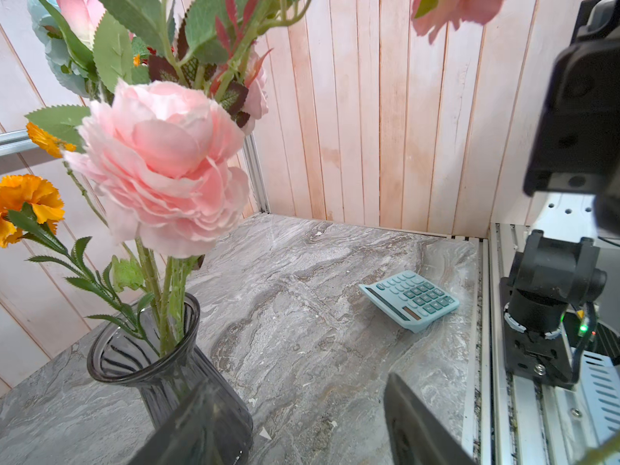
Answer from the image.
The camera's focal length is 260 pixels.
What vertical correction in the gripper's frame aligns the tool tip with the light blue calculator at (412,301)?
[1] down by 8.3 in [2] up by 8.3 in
1
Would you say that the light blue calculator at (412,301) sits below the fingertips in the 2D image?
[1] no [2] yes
1
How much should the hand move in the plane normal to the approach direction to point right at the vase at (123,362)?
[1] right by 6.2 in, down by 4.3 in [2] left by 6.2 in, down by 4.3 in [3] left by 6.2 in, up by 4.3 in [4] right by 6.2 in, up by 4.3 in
2
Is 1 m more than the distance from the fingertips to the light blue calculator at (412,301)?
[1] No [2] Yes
2
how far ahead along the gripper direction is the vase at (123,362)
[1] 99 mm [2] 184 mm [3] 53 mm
1
